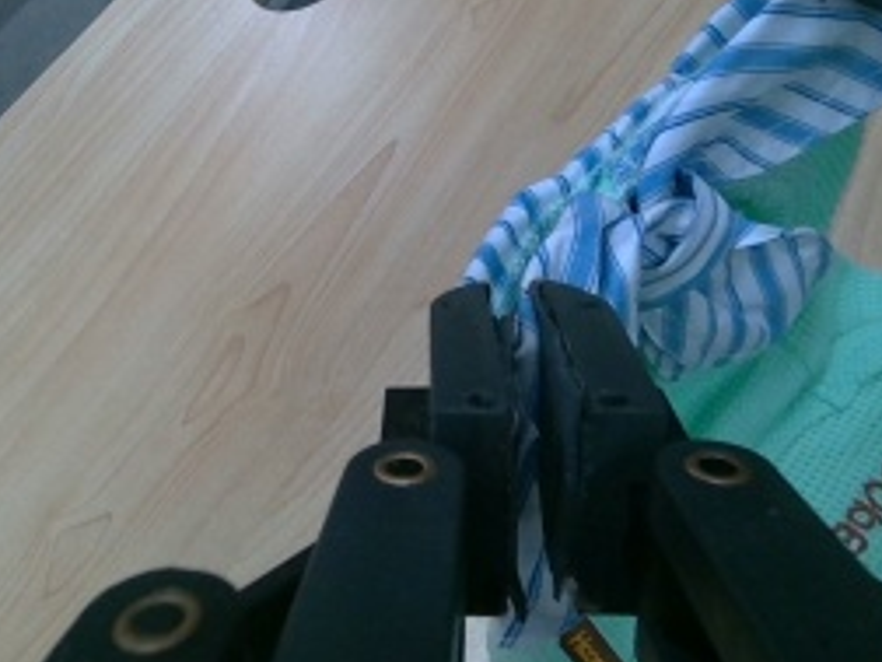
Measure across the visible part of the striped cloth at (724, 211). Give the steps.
Actual size ≈ 4.5 cm
Edge pixels: (630, 110), (806, 300)
Apparent size = √((806 − 630)² + (300 − 110)²) = 259 px
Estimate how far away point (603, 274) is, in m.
0.104
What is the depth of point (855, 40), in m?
0.116
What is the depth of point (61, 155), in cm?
32.6
